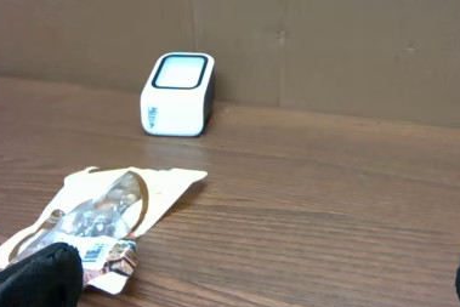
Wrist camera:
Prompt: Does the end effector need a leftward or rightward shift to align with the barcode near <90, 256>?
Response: With respect to the fingers, the barcode near <90, 256> is located on the left.

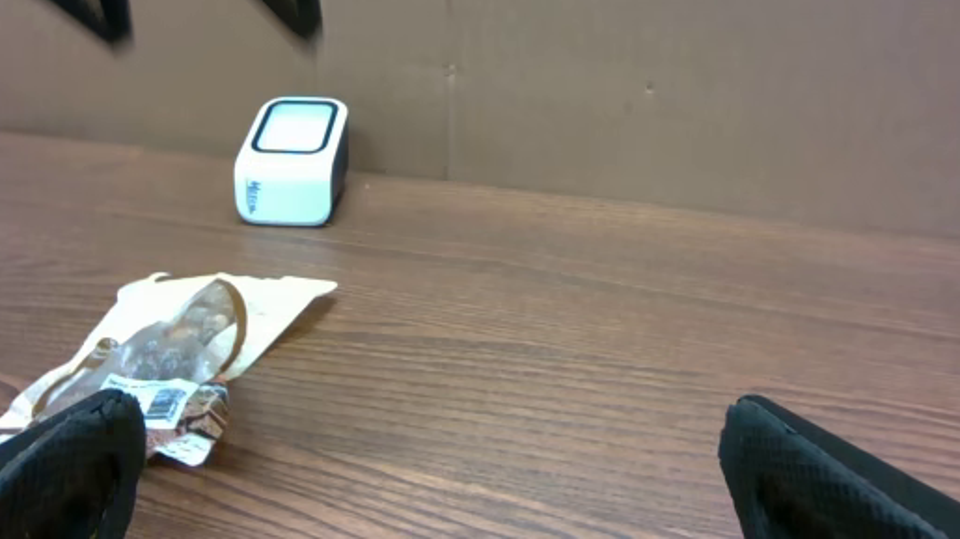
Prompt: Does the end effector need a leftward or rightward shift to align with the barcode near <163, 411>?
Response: With respect to the fingers, the barcode near <163, 411> is located on the left.

